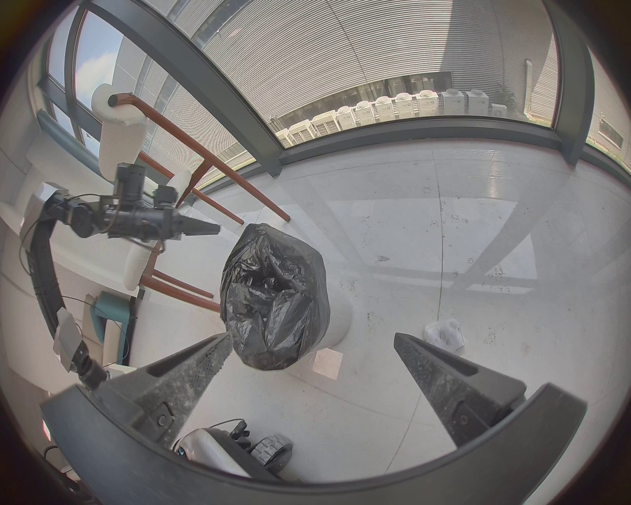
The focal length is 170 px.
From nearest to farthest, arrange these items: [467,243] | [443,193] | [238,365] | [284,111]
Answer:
1. [467,243]
2. [443,193]
3. [238,365]
4. [284,111]

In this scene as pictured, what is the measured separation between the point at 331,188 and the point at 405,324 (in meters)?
0.556

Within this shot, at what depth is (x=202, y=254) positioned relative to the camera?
3.311 feet

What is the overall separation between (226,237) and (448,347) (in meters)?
1.065

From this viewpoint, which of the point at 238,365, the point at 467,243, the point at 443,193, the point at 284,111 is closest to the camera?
the point at 467,243

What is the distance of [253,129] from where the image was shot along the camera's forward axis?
2.375ft

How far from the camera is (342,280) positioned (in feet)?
1.626

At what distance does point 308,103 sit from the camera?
624 millimetres

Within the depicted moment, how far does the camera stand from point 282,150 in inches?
35.69

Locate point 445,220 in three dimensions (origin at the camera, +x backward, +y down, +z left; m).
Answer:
(-0.408, -0.095, -0.367)

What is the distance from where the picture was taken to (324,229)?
0.603 meters

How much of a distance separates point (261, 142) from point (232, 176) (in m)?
0.457

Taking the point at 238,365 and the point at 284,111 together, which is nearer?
the point at 238,365

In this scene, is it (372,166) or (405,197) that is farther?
(372,166)

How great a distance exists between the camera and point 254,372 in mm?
503

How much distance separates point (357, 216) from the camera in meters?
0.557

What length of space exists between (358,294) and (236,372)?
0.551 meters

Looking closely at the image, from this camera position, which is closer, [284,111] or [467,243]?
[467,243]

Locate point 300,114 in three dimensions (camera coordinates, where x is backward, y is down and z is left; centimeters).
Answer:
(-69.0, -68.6, 7.7)

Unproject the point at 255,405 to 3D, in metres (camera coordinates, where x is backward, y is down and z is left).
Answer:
(-0.444, 0.524, 0.210)

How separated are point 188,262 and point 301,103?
1.251m

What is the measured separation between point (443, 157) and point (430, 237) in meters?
0.341

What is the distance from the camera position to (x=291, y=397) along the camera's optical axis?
16.22 inches
